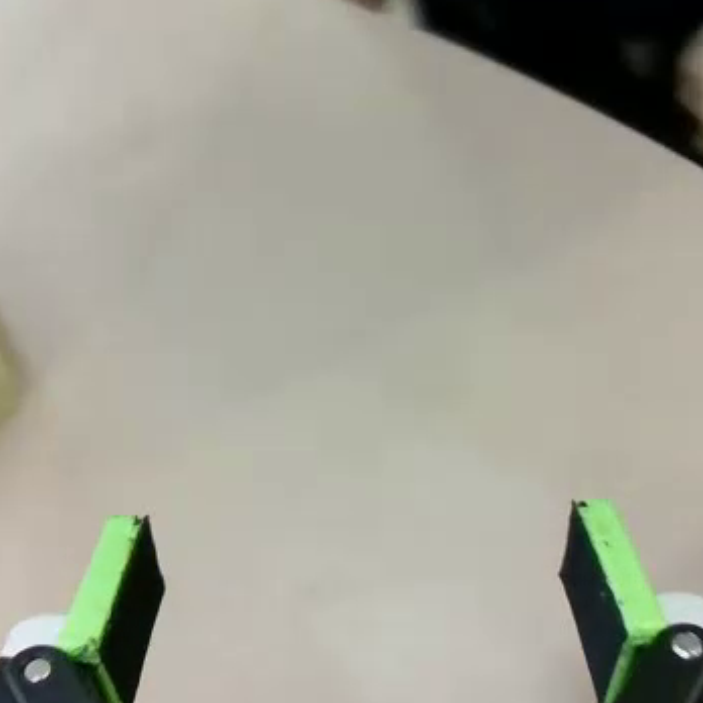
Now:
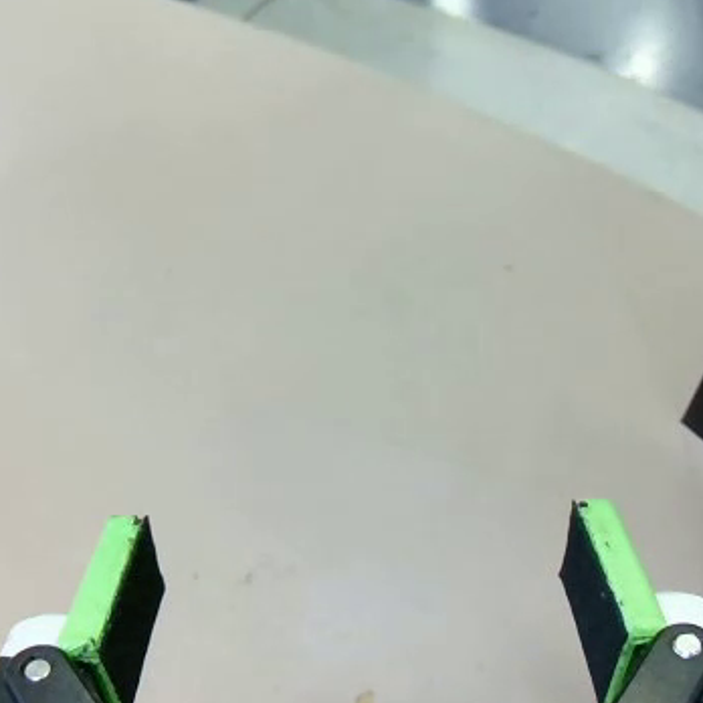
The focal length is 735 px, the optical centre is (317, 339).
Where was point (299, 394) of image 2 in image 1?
[385, 395]
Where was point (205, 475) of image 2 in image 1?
[277, 470]
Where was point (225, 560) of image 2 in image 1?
[289, 561]
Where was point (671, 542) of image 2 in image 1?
out of view
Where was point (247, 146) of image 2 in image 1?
[352, 132]
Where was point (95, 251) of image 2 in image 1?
[187, 228]
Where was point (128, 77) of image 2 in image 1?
[234, 55]
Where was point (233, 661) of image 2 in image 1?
[284, 668]
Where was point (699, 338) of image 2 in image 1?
out of view
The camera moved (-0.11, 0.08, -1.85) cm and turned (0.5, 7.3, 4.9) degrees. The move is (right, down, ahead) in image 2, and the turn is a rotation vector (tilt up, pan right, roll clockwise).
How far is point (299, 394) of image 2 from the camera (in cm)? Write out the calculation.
Same point in image 1: (385, 395)
Lens distortion: small
Corrected for the turn = (385, 395) rotated by (-0.5, -7.3, -4.9) degrees = (296, 399)
Shift in y = 399 - 394 = 5 px, too small to triangulate
Depth ≈ 36.9 cm
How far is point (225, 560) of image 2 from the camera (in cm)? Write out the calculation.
Same point in image 1: (289, 561)
Lens distortion: too large to triangulate
Depth ≈ 33.0 cm
